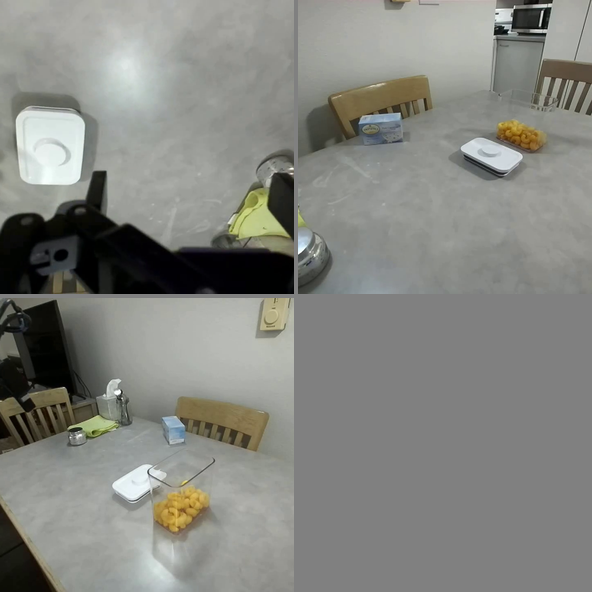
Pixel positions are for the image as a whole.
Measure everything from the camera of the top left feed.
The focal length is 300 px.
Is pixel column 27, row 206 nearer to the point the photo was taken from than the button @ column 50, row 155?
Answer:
no
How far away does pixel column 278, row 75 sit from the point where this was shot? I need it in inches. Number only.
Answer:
19.9
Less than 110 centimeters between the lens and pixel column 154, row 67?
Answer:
yes
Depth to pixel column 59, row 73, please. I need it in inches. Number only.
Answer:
17.3
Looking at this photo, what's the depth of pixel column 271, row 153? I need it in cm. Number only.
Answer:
63.0
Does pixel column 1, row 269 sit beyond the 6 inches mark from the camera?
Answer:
no
